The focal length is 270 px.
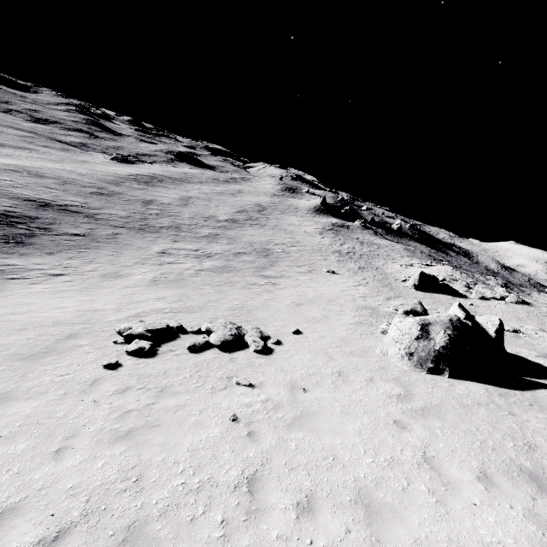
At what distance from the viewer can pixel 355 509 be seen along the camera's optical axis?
16.8ft

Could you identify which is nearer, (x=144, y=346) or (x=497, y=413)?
(x=497, y=413)

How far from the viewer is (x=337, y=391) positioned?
30.1ft

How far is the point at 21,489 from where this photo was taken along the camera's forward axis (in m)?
5.06

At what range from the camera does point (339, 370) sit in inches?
424

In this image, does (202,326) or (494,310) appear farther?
(494,310)

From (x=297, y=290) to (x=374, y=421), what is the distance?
17.4 m

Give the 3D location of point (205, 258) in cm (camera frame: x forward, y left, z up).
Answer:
(3195, 794, 175)

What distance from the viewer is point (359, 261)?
43.0 m

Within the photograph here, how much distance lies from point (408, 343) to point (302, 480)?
26.9 ft

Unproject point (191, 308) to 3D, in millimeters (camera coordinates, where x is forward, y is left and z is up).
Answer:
(16469, 4915, -2136)

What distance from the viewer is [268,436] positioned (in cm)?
688

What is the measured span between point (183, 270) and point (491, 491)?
80.9 ft

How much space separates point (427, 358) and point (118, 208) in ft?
146

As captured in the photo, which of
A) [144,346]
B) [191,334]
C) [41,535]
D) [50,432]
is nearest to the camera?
[41,535]

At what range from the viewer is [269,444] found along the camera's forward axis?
6621 millimetres

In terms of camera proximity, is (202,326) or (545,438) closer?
(545,438)

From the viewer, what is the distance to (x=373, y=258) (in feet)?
150

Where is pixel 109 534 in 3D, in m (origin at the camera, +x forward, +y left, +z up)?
(4.41, 2.64, -4.21)

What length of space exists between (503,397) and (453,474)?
18.3ft

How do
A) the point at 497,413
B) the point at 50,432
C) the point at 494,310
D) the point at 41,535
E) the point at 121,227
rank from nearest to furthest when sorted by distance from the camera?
1. the point at 41,535
2. the point at 50,432
3. the point at 497,413
4. the point at 494,310
5. the point at 121,227

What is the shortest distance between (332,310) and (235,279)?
995cm

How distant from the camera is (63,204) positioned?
3447 centimetres
